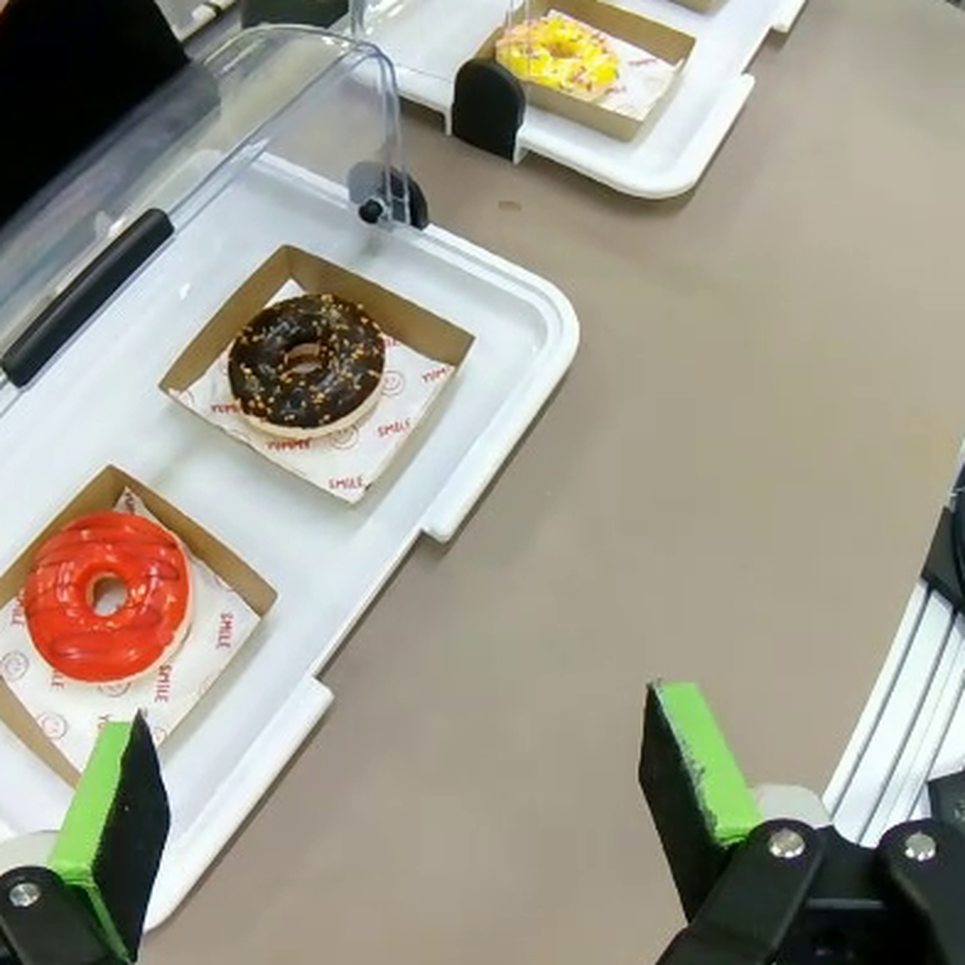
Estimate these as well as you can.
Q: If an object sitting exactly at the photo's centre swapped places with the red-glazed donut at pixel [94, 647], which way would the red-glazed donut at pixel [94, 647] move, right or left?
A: Right
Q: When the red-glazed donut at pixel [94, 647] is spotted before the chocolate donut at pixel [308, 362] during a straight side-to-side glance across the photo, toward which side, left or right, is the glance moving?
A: Right
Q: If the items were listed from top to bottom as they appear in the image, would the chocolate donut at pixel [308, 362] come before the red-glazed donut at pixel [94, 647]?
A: Yes
